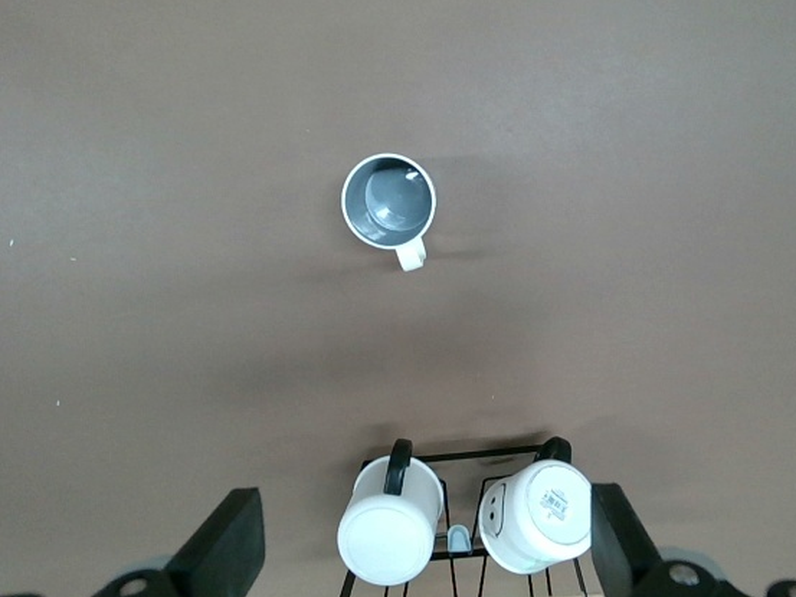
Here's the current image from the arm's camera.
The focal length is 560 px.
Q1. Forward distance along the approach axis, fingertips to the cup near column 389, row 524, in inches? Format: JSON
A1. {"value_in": 12}

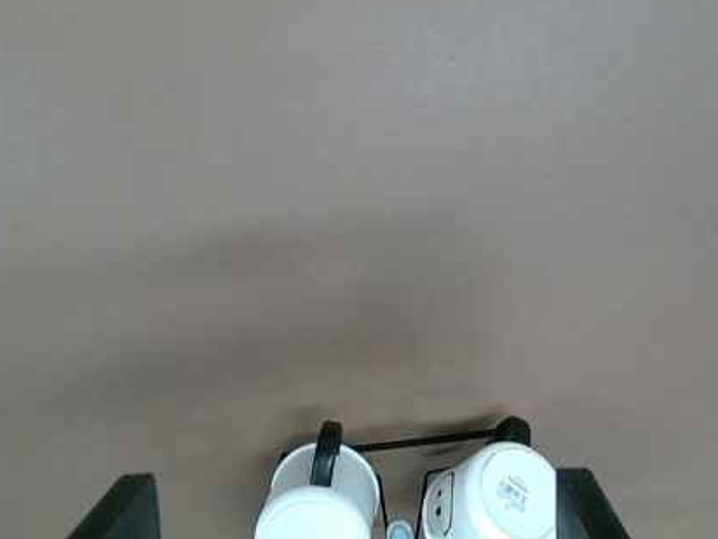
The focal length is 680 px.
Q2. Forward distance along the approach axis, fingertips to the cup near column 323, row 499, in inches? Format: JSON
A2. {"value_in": 12}

